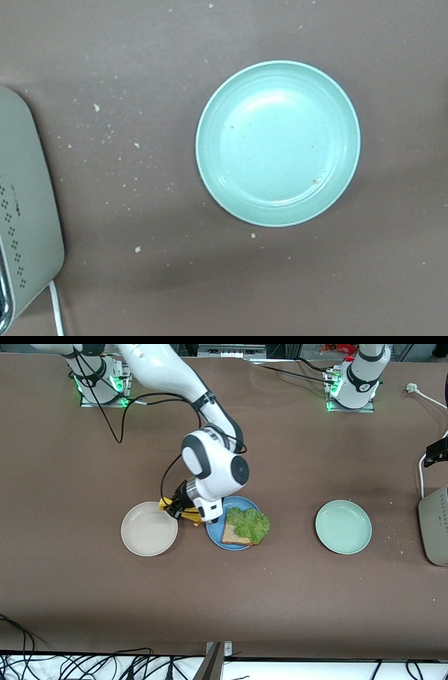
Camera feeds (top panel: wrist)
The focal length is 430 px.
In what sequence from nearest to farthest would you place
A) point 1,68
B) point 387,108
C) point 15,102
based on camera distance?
1. point 15,102
2. point 1,68
3. point 387,108

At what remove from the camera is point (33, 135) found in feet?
1.621

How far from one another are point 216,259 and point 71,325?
8.51 inches

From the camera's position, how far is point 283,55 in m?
0.531

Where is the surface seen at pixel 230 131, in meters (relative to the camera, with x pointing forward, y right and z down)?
(0.532, 0.008, -0.044)

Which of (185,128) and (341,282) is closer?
(185,128)

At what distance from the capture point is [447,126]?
554 mm

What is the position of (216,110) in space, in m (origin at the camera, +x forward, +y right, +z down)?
(0.520, -0.010, -0.068)

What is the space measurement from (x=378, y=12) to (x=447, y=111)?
15.2 cm

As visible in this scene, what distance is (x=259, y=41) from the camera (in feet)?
1.728

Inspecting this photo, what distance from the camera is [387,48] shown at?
1.764 ft

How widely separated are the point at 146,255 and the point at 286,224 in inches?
7.35

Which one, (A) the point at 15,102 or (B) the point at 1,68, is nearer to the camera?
(A) the point at 15,102

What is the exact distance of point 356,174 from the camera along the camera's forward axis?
554 mm

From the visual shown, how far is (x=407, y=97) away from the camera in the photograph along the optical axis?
54.6cm

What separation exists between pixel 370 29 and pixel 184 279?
0.389 metres

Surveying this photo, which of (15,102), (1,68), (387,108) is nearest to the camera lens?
(15,102)

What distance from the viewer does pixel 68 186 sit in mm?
531

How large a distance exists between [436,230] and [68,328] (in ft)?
1.686

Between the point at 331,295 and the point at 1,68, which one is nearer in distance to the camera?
the point at 1,68

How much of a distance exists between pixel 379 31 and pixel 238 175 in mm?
244

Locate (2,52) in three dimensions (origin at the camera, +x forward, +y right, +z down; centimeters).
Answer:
(50.8, -26.2, -13.6)

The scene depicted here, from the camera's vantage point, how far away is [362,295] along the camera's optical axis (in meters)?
0.575
